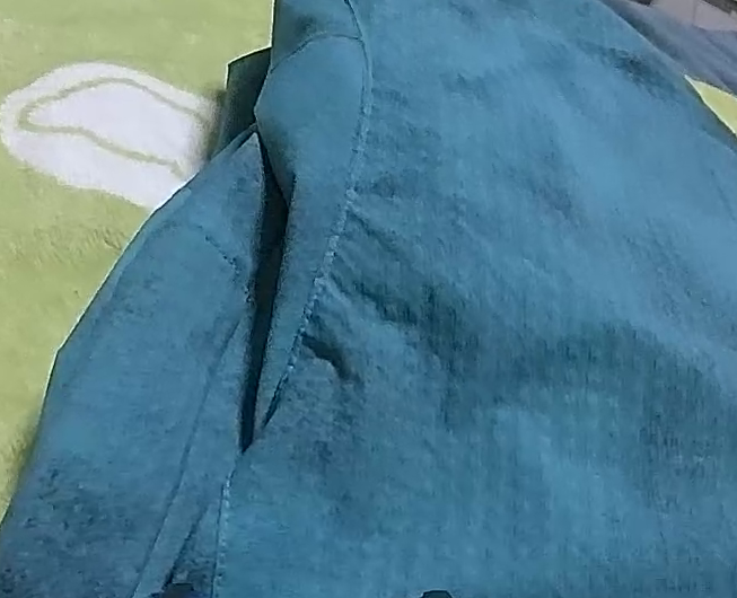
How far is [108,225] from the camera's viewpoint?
0.988 feet

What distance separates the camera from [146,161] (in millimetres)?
344

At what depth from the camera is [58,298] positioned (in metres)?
0.26

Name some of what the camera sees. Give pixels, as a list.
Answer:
- stitched hem [339,258]

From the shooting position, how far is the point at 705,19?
5.521 ft

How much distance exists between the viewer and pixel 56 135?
1.119ft

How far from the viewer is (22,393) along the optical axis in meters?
0.22
